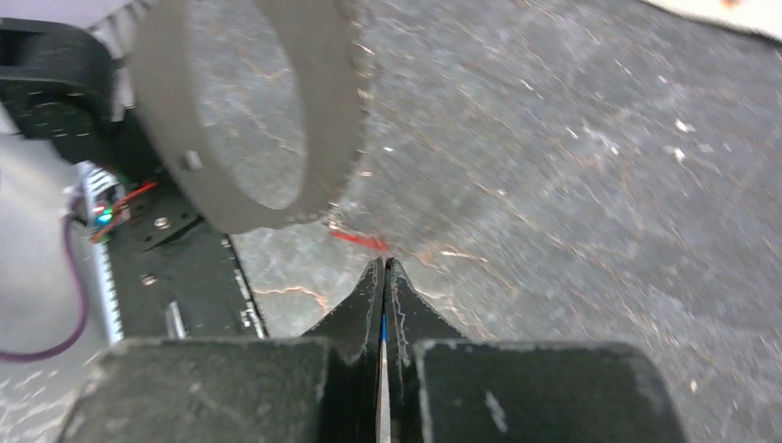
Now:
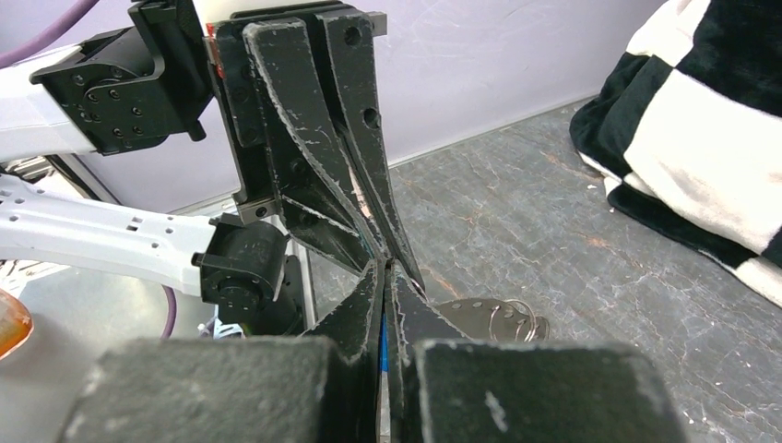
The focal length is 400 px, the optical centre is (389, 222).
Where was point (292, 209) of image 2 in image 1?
moved
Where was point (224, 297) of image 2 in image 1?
[45, 123]
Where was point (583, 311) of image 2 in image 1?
[470, 64]
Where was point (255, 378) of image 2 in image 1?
on the gripper
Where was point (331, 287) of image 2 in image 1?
[205, 113]
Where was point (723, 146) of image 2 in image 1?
out of view
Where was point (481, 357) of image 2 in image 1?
on the gripper
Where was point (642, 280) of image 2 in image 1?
[529, 17]
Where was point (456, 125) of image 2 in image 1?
out of view
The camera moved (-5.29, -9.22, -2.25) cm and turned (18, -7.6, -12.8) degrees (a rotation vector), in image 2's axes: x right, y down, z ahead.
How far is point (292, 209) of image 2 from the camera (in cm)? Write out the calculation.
In image 1: it moved, so can't triangulate
Depth by eye ~ 19.5 cm
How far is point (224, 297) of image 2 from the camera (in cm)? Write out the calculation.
In image 1: (45, 123)
Lens distortion: small
With the camera's turn undone = (45, 123) rotated by (-18, 7.6, 12.8) degrees = (154, 195)
Parallax in y = 195 - 297 = -102 px
Pixels from centre = 195 - 222 = -27 px
Depth = (focal length * move down - pixels from centre * move ahead) / parallax = (400 * (-9.22) - (-27) * (-2.25)) / (-102) = (-3688 - 60.75) / (-102) = -3748.75 / (-102) = 36.8 cm
